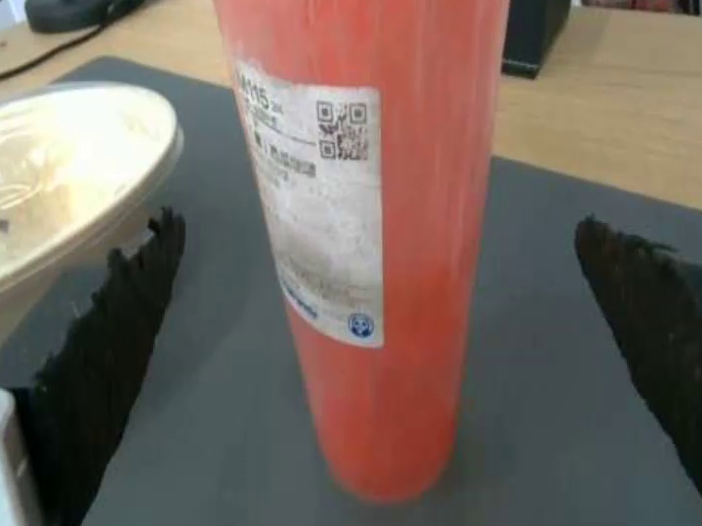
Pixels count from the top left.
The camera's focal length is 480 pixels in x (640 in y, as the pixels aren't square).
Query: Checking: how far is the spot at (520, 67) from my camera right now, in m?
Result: 0.370 metres
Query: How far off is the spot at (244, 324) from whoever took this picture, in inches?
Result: 8.4 inches
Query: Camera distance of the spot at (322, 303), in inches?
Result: 5.1 inches
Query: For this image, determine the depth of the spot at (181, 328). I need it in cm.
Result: 21.4 centimetres
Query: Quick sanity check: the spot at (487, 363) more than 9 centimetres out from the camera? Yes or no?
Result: yes
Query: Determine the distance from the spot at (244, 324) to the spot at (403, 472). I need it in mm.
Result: 90 millimetres
